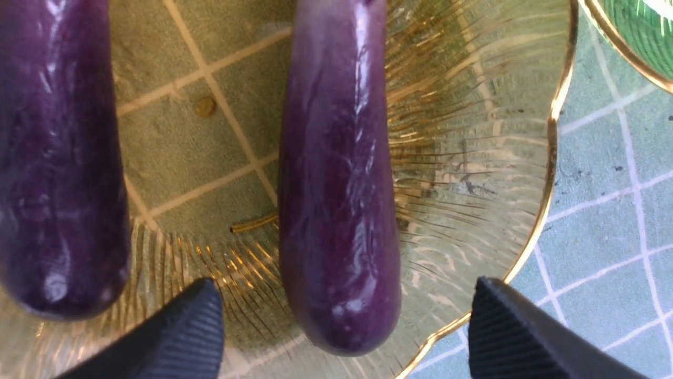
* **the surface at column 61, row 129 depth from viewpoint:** 133 millimeters
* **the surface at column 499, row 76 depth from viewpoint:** 173 millimeters
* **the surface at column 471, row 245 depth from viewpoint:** 187 millimeters
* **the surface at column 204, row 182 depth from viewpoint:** 180 millimeters
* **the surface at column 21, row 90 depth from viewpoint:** 128 millimeters
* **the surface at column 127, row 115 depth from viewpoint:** 170 millimeters
